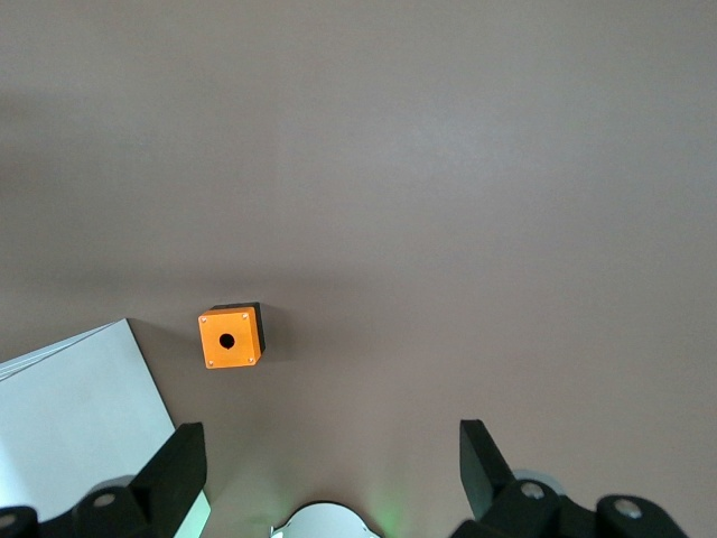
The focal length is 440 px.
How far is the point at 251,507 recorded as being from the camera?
0.720 m

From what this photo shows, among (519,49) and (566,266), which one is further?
(566,266)

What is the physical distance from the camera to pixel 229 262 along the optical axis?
64.9cm

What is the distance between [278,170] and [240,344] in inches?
9.94

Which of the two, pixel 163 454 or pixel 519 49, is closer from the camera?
pixel 163 454

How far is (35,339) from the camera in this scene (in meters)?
0.676

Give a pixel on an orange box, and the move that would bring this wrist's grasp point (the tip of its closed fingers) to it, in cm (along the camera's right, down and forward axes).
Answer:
(229, 337), offset (-17.7, 3.6, 45.1)

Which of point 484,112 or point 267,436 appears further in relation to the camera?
point 267,436

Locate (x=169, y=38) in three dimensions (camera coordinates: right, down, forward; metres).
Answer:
(-0.266, -0.322, 0.597)

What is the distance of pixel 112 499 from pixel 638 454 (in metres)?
0.803

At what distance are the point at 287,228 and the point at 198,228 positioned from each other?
0.132 m

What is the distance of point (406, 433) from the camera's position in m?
0.689

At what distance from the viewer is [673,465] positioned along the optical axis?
0.685 metres

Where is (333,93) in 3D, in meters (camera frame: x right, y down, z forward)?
(-0.039, -0.247, 0.603)

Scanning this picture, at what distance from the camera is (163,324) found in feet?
2.190

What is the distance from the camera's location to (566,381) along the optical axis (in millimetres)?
666

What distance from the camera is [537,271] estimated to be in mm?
638

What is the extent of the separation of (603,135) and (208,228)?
580 mm
